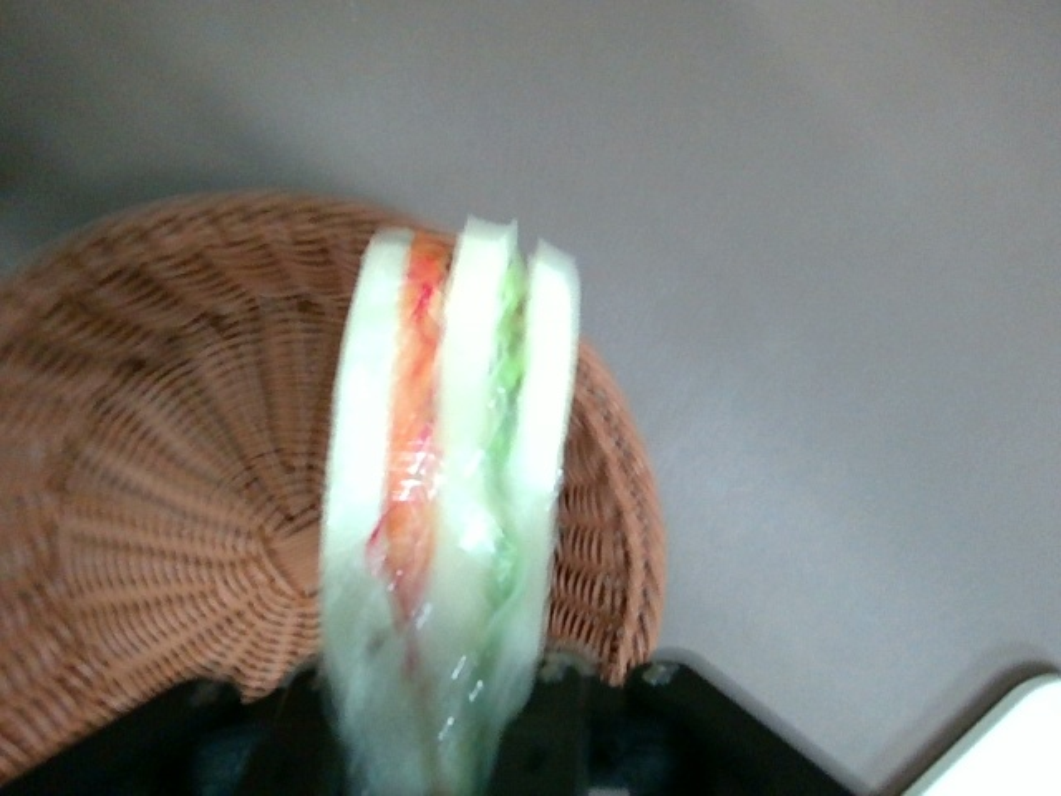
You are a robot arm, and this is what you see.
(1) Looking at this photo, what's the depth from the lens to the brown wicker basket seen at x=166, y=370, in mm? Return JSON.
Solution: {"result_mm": 265}
